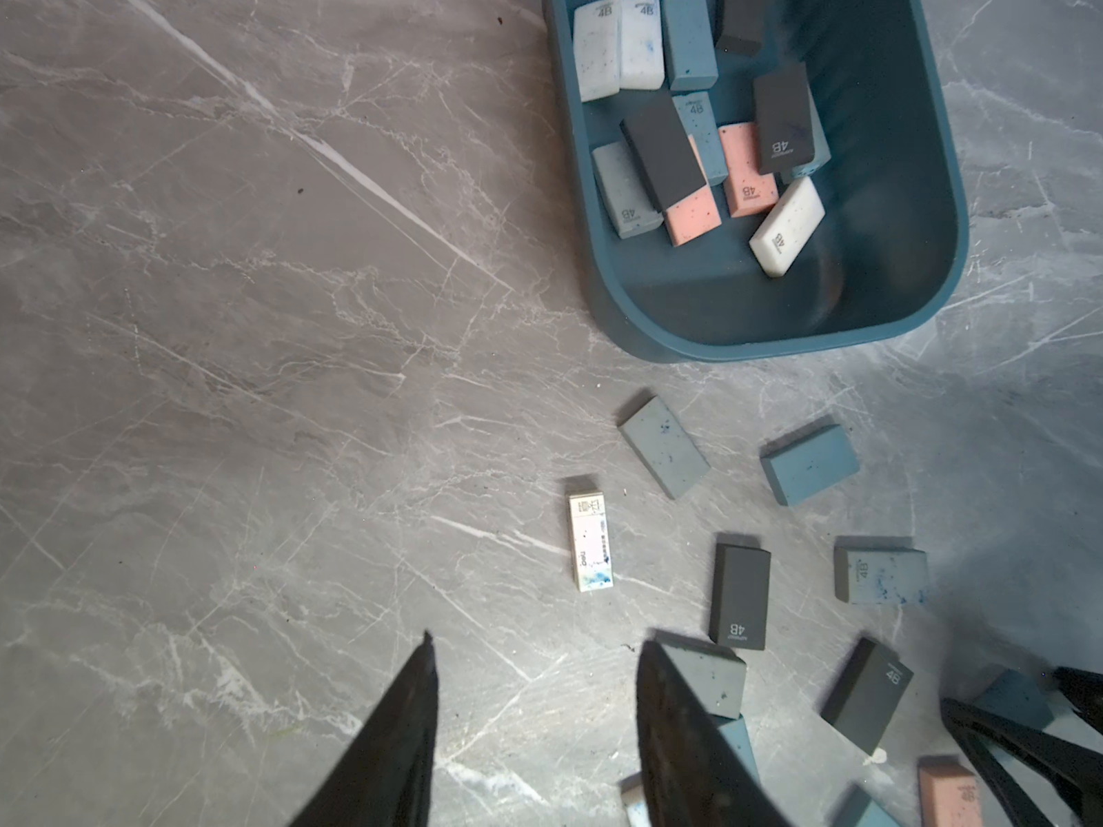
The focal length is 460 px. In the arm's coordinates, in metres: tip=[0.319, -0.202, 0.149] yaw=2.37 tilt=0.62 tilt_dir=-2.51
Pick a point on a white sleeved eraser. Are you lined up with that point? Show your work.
White sleeved eraser: pixel (591, 542)
Going straight down, the gripper lands at: (509, 556)
Error right in the picture ≈ 0.038 m
Error up in the picture ≈ 0.007 m
Picture right, in the arm's axes = (cos(yaw), sin(yaw)) = (cos(2.37), sin(2.37)) = (-0.717, 0.697)
Picture up, in the arm's axes = (-sin(yaw), cos(yaw)) = (-0.697, -0.717)
Move = error right × picture right + error up × picture up = 0.038 × (-0.717, 0.697) + 0.007 × (-0.697, -0.717) = (-0.032, 0.021) m
New position = tip + move = (0.319, -0.202) + (-0.032, 0.021) = (0.287, -0.181) m
Length of the move = √((-0.032)² + 0.021²) = 0.038 m
Lined up (within 0.02 m)? 0.038 ≥ 0.02, so no
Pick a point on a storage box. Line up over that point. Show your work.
Storage box: pixel (775, 343)
Going straight down, the gripper lands at: (509, 556)
Error right in the picture ≈ 0.099 m
Error up in the picture ≈ 0.083 m
Picture right, in the arm's axes = (cos(yaw), sin(yaw)) = (cos(2.37), sin(2.37)) = (-0.717, 0.697)
Picture up, in the arm's axes = (-sin(yaw), cos(yaw)) = (-0.697, -0.717)
Move = error right × picture right + error up × picture up = 0.099 × (-0.717, 0.697) + 0.083 × (-0.697, -0.717) = (-0.129, 0.009) m
New position = tip + move = (0.319, -0.202) + (-0.129, 0.009) = (0.190, -0.193) m
Length of the move = √((-0.129)² + 0.009²) = 0.129 m
Lined up before the move (within 0.02 m)? 0.129 ≥ 0.02, so no
